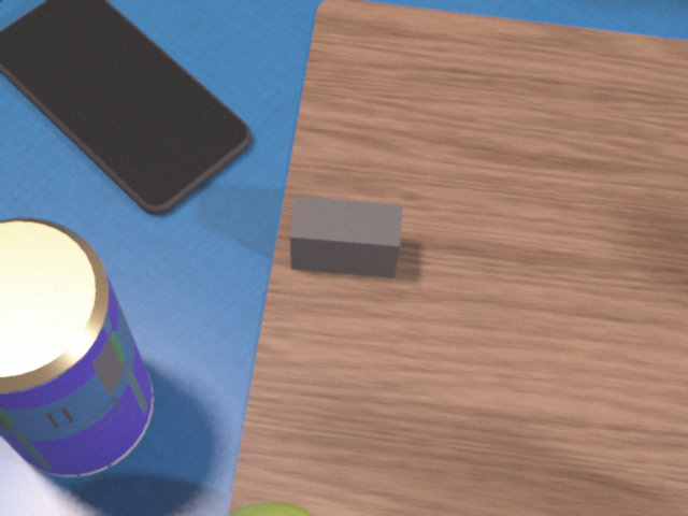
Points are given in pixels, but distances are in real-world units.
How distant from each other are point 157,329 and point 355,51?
0.189 m

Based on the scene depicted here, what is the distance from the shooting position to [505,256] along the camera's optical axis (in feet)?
1.616

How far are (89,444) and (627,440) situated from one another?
236 mm

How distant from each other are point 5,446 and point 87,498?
4.5cm

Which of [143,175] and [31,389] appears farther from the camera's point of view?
[143,175]

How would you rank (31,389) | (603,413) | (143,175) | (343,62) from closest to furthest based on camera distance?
(31,389)
(603,413)
(143,175)
(343,62)

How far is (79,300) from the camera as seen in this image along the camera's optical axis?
34.3 centimetres

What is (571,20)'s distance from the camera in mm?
561

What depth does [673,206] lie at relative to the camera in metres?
0.508

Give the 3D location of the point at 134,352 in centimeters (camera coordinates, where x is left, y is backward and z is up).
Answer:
(8.4, -40.3, -3.8)

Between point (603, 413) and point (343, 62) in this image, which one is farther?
point (343, 62)

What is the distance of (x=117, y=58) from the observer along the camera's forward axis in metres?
0.529

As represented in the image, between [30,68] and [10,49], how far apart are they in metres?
0.017

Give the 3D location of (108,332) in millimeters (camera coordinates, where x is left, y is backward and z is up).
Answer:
(83, -352, -26)

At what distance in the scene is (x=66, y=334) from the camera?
33.7 cm

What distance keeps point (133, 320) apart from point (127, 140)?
0.316 feet

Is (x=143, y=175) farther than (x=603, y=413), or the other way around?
(x=143, y=175)

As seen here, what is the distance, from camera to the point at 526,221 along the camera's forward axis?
501 millimetres

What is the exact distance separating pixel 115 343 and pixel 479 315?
0.612ft

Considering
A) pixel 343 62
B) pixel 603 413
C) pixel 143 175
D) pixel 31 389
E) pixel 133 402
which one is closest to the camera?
pixel 31 389

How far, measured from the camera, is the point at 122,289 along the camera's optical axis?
1.570 ft

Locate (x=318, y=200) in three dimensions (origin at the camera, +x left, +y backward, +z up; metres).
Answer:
(0.012, -0.464, 0.027)

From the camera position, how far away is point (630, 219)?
504 mm
